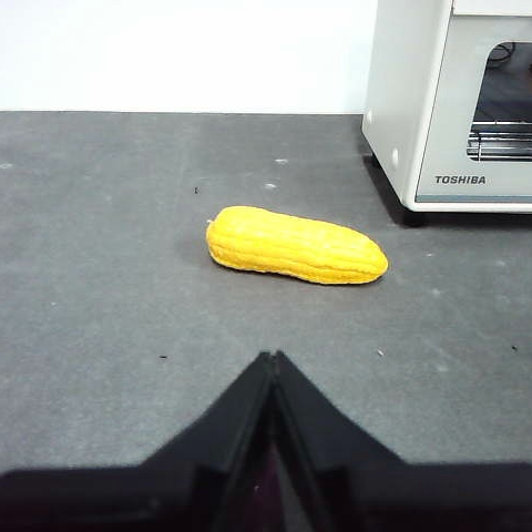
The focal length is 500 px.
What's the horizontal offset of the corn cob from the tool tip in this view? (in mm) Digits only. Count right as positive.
16

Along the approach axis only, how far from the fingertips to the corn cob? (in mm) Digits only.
234

